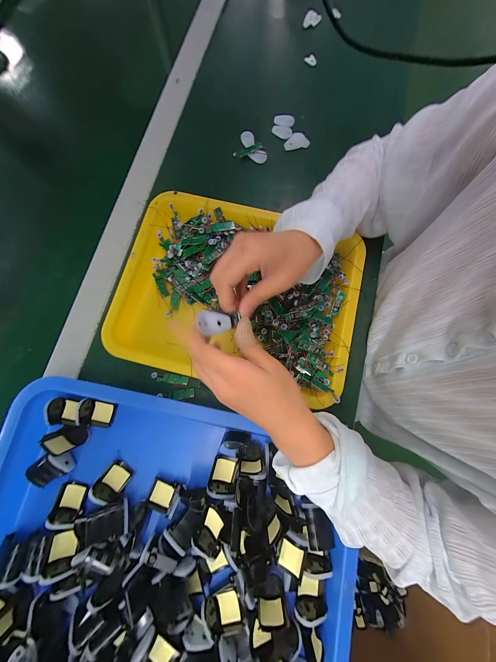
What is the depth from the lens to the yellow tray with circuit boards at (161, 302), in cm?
30.5
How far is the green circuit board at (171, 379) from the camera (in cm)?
30.3
